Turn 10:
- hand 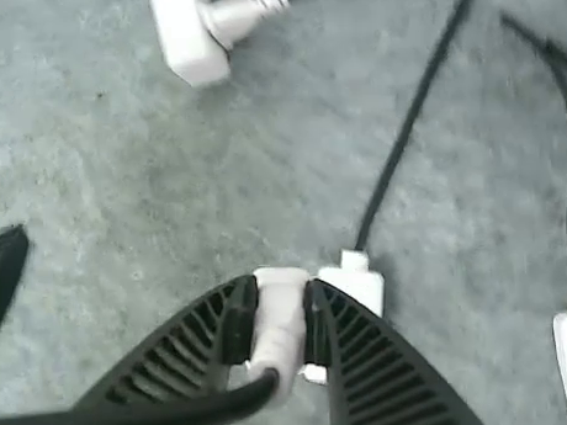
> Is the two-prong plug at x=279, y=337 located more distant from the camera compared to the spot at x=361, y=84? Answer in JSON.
{"estimate": false}
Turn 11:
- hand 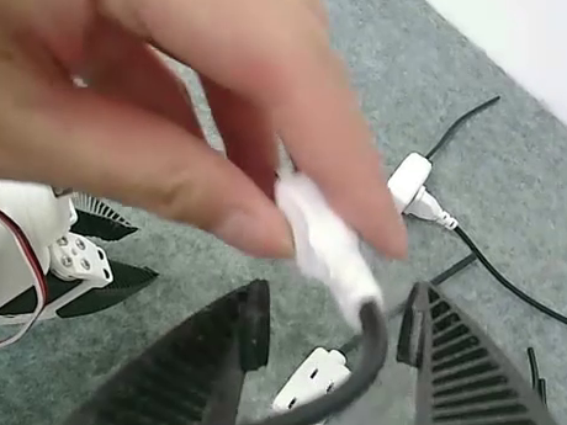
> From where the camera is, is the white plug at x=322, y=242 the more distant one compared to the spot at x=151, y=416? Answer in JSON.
{"estimate": true}
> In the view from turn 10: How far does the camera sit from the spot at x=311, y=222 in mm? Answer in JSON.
{"estimate_mm": 259}
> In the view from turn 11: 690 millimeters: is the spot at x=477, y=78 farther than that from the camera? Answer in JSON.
{"estimate": false}
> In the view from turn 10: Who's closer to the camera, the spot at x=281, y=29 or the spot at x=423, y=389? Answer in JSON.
{"estimate": "spot at x=423, y=389"}
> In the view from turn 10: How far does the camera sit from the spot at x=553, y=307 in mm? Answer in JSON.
{"estimate_mm": 226}
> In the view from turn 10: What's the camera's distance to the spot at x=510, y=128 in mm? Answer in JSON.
{"estimate_mm": 236}
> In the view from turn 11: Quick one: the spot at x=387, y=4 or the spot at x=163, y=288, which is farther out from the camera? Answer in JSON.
{"estimate": "spot at x=387, y=4"}
